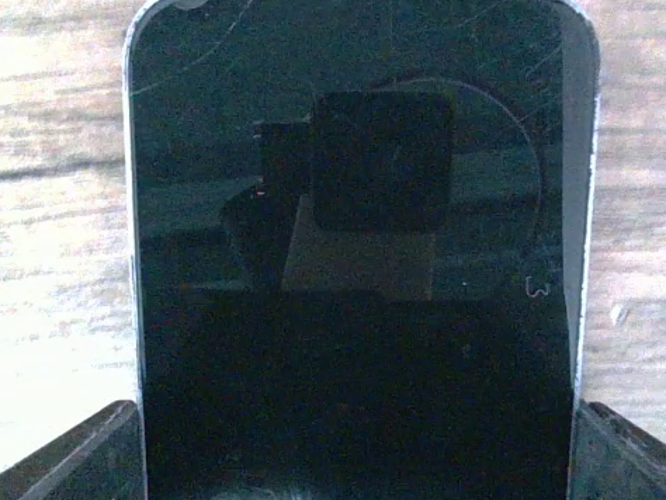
1. So how far away from us is the dark phone @ [358, 281] in this picture in mm? Leave out the unit.
85
2. how far away is the spot at pixel [616, 413] from the camera in this shot
Answer in mm. Leave out the unit.
86
3. Estimate the camera's range to the spot at pixel [433, 358]. Answer in mm. Leave out the unit.
86
4. I'm wondering how far the dark phone @ [358, 281] is from the spot at pixel [616, 413]. Answer in mm. Leave out the unit.
46
5. Depth of the spot at pixel [659, 392] from the viewer in mm? Leave out the unit.
94
6. Guess how far the spot at pixel [247, 209] is from the lens. Answer in mm. Leave out the unit.
84
7. Based on this photo, what's the distance between the spot at pixel [448, 48] and the spot at pixel [247, 209] in mm? Leave out the unit.
38
8. Tell me how far into the scene the spot at pixel [17, 309] sits, measured from the camera. Answer in mm. Leave out the unit.
97
